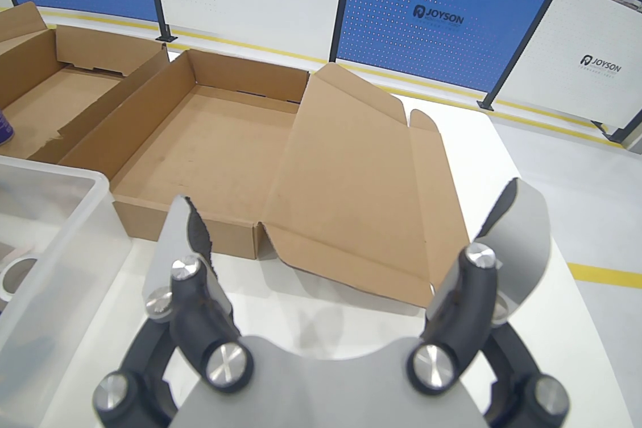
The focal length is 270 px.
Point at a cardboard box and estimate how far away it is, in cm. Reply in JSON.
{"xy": [349, 188], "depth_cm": 33.6}
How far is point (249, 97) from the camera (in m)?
0.492
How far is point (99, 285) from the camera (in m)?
0.235
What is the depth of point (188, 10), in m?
2.174
